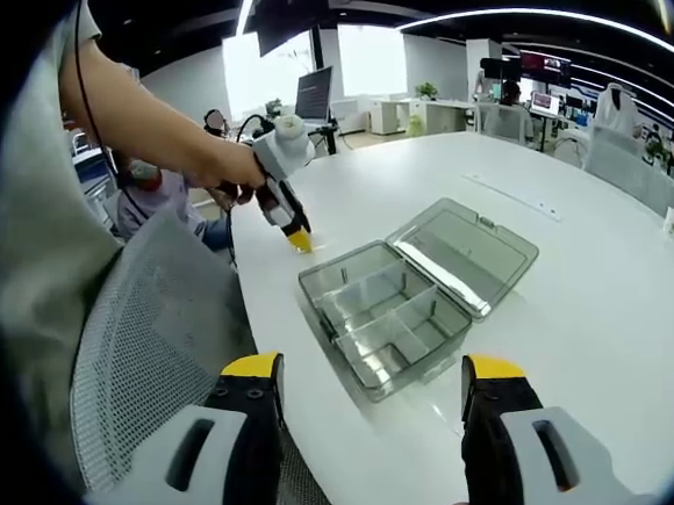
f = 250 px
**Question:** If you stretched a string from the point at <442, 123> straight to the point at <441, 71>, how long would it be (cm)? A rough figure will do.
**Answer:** 223 cm

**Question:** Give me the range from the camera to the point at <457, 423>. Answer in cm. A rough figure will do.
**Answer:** 16 cm

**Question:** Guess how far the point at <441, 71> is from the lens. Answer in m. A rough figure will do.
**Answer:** 3.92 m

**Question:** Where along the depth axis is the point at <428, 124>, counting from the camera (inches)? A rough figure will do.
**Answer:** 122 in

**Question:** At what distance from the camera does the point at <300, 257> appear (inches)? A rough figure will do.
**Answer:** 16 in

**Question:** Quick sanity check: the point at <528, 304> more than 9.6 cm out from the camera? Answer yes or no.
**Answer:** Yes

